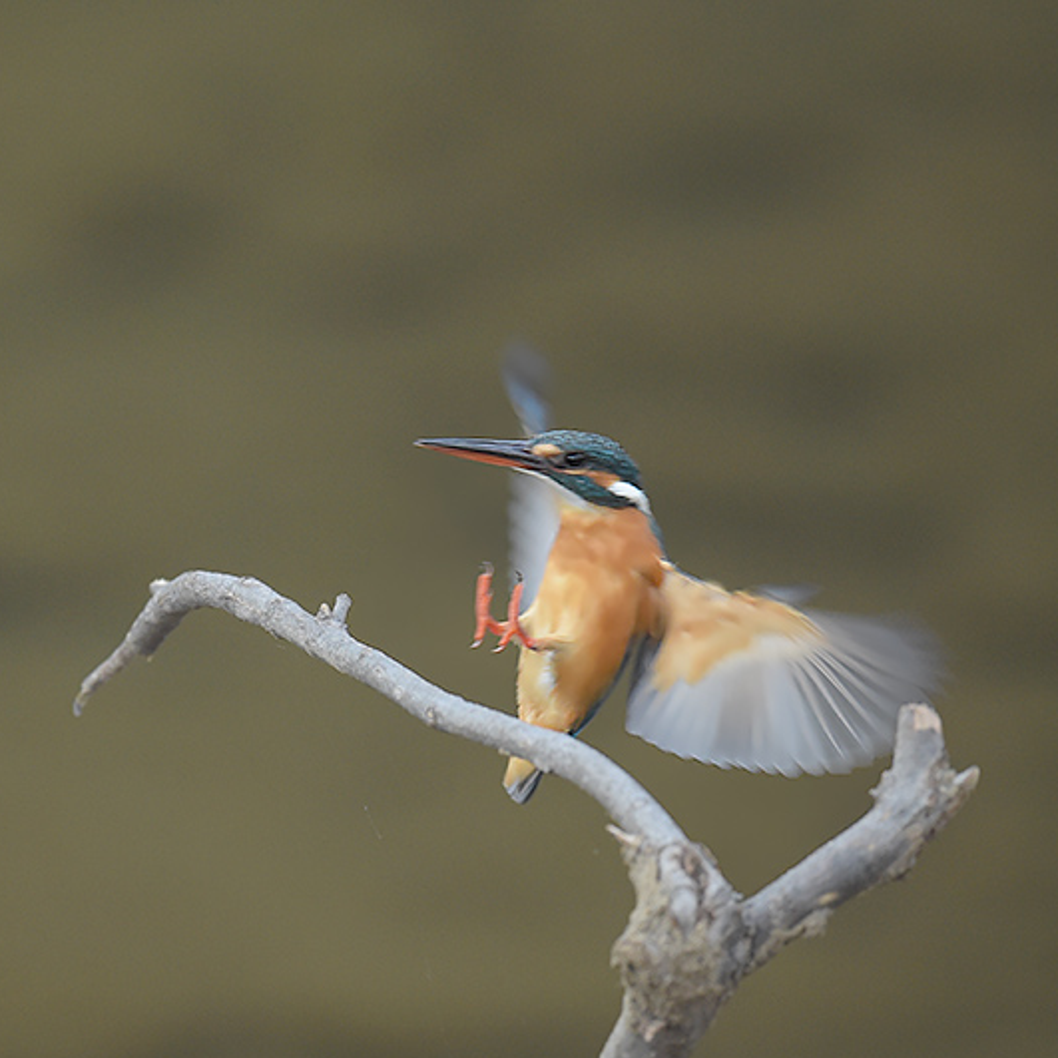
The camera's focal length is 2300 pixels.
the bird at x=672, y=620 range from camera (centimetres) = 62.3
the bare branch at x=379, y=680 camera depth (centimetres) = 60.7
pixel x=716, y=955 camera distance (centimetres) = 50.5
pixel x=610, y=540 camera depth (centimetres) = 60.9
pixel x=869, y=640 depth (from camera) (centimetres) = 61.3
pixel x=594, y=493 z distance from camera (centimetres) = 61.3
